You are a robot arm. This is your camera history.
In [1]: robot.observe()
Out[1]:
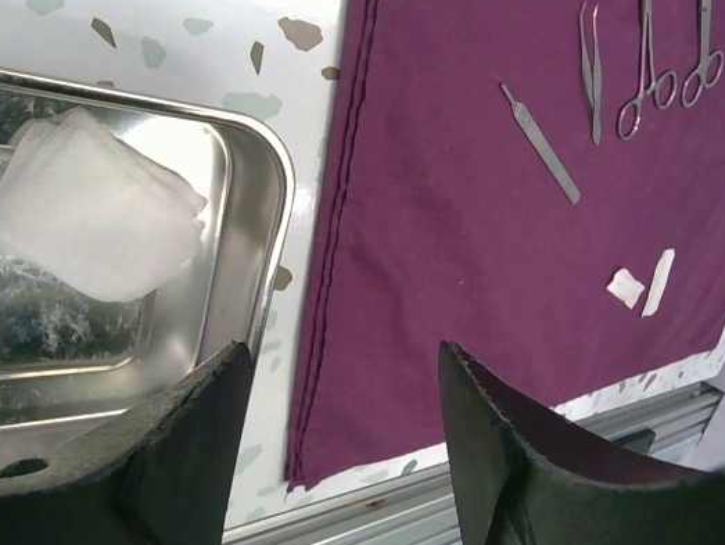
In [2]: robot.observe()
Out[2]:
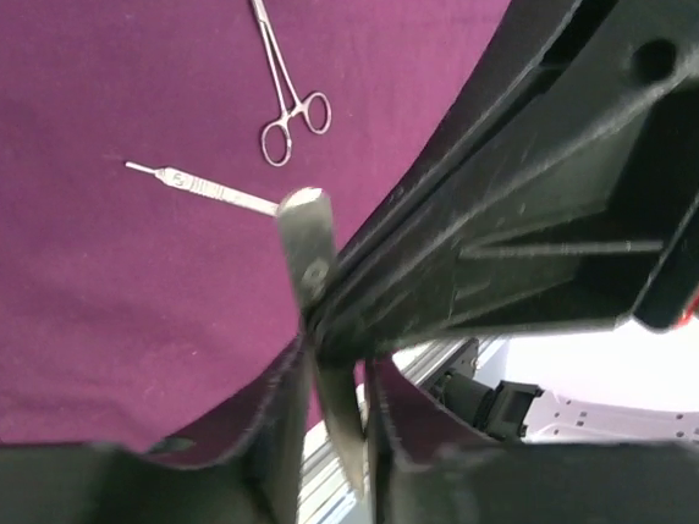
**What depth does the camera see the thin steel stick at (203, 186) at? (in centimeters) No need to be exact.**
Maybe 27 cm.

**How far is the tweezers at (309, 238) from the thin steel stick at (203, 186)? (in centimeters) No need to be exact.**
Around 20 cm, point to point.

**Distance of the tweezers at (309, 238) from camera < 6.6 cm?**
No

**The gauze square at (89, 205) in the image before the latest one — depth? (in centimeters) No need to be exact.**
19 cm, roughly.

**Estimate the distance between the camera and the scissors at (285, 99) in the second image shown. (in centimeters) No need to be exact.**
That's 30 cm.

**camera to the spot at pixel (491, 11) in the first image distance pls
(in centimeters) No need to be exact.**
It's 27 cm away.

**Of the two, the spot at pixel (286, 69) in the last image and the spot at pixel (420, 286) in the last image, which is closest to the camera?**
The spot at pixel (420, 286) in the last image is closest.

